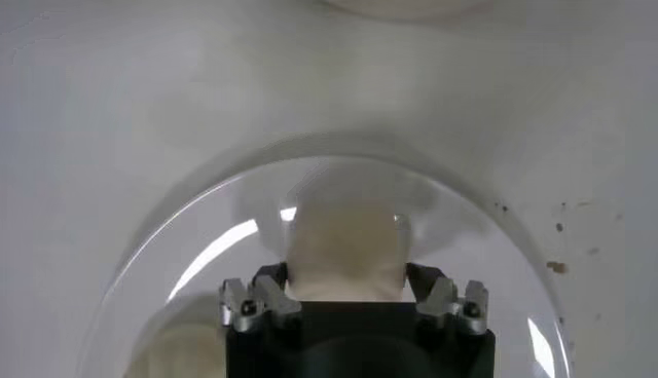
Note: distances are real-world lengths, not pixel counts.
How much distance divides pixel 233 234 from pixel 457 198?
0.501 feet

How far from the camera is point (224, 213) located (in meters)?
0.23

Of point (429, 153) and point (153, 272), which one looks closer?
point (153, 272)

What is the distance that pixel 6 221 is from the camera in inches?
9.43

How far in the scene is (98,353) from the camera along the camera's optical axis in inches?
8.43

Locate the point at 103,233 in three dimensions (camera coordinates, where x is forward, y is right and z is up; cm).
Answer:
(24.1, -16.3, -2.9)

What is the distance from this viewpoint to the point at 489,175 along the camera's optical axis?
0.25 m

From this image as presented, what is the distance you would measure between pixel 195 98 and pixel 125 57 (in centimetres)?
6.0

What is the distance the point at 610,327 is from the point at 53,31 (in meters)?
0.47

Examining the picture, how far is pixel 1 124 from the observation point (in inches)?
9.58

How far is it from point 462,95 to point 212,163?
0.19 meters

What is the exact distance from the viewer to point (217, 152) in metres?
0.25

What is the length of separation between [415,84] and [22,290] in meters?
0.32

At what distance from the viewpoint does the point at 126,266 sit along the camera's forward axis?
0.706 ft

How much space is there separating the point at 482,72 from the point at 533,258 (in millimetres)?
145

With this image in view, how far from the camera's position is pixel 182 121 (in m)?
0.25

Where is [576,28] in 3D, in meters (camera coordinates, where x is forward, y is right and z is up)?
(0.264, 0.190, 0.129)

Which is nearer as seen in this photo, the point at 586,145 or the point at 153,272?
the point at 153,272

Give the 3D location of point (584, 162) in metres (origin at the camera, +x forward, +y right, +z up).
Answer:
(0.259, 0.193, 0.023)

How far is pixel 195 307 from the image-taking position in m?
0.23
